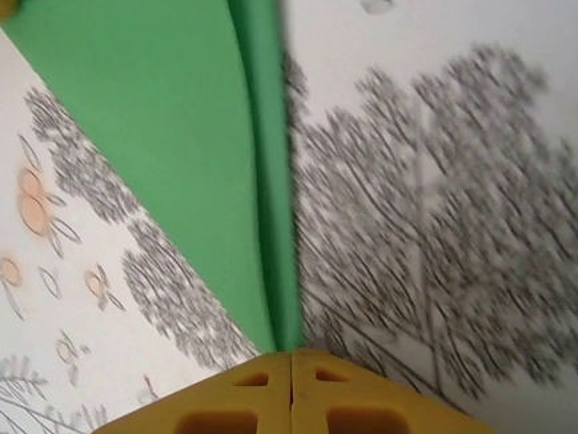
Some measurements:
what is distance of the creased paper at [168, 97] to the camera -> 9.1 cm
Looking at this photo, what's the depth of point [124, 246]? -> 11.3 cm
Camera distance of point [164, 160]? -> 9.7 cm
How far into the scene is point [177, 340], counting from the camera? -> 11.2 cm
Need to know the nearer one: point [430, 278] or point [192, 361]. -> Point [430, 278]
